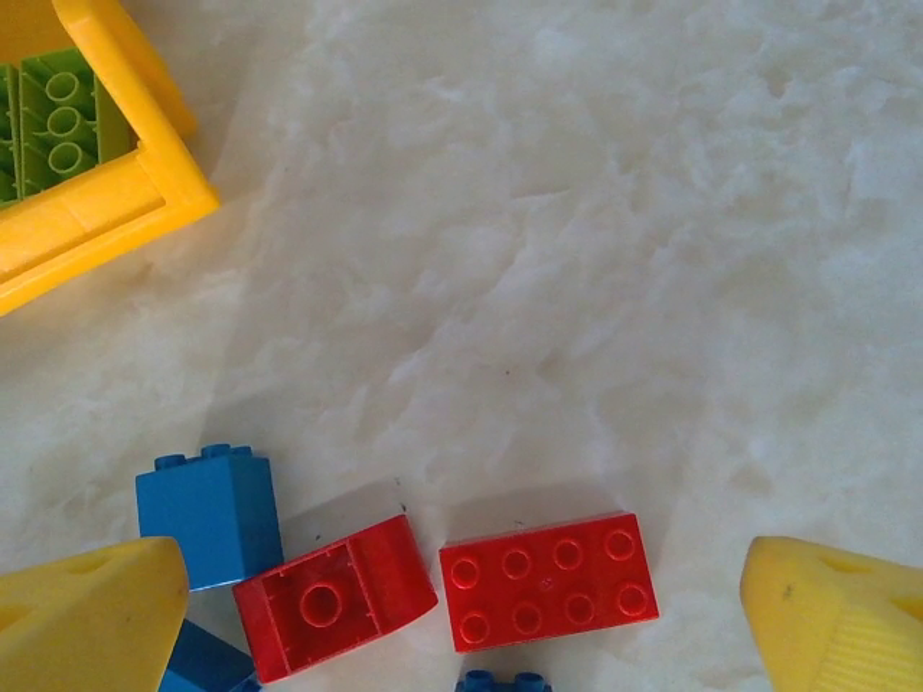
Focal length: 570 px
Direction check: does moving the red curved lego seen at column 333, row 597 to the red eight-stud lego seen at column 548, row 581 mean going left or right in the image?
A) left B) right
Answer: B) right
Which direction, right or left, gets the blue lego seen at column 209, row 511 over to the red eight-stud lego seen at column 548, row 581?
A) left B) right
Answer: B) right
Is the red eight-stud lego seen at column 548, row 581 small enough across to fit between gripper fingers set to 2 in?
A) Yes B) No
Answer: A) Yes
